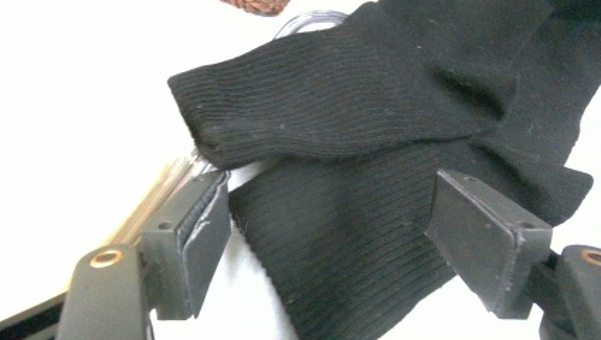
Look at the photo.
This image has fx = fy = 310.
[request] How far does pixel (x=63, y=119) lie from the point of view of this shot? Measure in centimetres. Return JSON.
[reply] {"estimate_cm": 12.6}
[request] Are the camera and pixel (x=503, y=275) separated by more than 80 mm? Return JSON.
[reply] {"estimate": false}
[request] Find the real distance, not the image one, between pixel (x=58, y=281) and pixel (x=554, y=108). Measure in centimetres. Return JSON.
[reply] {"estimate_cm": 24.0}
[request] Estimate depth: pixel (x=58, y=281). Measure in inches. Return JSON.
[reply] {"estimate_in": 4.1}
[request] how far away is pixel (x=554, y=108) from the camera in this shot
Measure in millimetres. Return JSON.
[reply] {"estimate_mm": 165}
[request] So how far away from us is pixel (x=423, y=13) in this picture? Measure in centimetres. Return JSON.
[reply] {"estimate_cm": 17.2}
